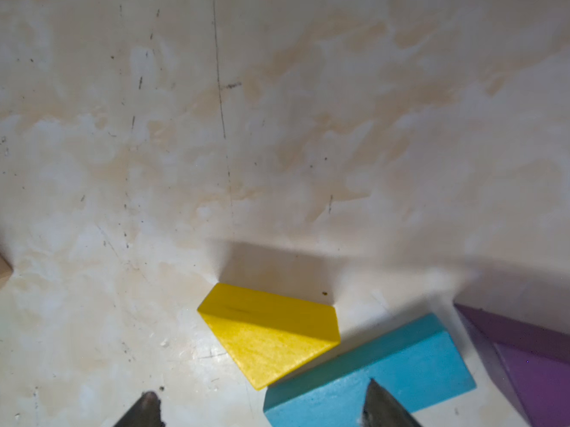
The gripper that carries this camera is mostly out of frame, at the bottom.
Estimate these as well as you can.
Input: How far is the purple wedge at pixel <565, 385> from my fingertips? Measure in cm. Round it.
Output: 11
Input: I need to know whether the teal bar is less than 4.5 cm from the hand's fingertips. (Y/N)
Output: N
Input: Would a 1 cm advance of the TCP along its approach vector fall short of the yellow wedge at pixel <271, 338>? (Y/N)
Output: Y
